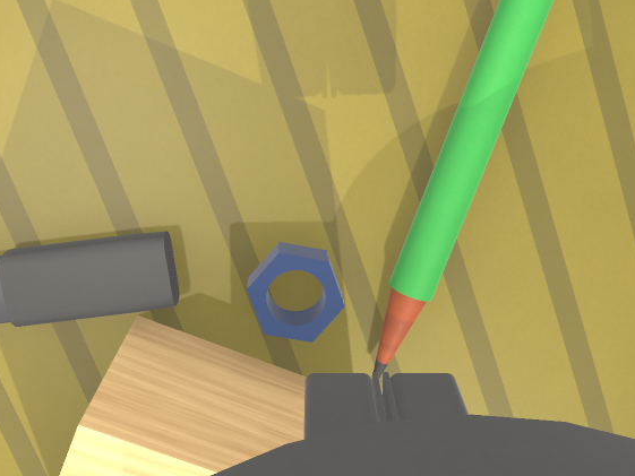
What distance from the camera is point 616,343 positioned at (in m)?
0.16

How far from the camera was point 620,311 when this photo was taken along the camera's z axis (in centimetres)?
16.3

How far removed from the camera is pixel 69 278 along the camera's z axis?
0.15 metres

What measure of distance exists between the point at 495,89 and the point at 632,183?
3.6 cm

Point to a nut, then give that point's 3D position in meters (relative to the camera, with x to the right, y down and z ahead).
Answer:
[288,319], at (-0.006, 0.015, 0.155)

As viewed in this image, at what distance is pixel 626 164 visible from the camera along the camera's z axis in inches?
6.13

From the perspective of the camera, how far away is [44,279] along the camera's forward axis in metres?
0.15

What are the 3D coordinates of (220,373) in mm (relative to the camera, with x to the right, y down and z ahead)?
(-18, 25, 149)

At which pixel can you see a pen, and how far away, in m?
[466, 150], 0.145 m

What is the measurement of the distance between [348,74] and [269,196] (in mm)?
27

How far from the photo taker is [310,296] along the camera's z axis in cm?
16.0

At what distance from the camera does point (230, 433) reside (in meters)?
0.13

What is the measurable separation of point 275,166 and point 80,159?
0.118 ft

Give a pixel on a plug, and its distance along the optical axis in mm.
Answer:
[61, 282], 148 mm

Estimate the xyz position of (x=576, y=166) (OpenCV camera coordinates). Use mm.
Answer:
(49, -14, 155)

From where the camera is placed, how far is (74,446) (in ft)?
0.38
